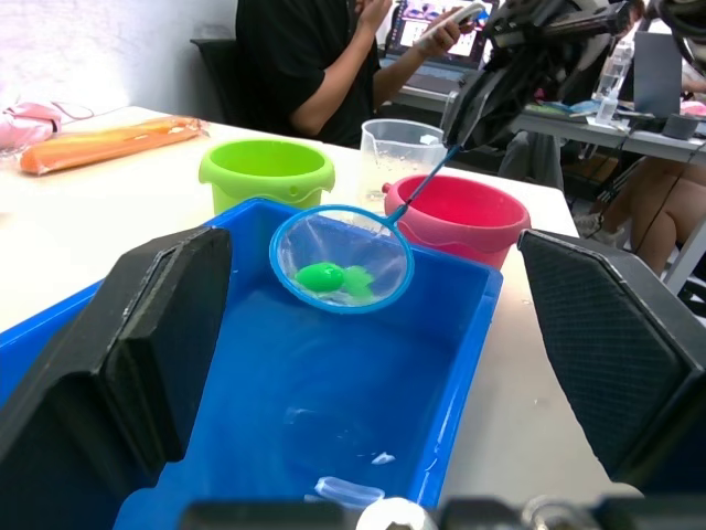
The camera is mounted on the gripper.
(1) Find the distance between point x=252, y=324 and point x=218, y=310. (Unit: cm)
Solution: 22.9 cm
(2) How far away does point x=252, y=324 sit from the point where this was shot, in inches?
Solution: 12.2 in
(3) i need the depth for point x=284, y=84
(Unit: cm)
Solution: 95.0 cm
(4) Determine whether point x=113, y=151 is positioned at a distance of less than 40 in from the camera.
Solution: Yes
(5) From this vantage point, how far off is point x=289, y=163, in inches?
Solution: 18.4 in
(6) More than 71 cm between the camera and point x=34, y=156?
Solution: No
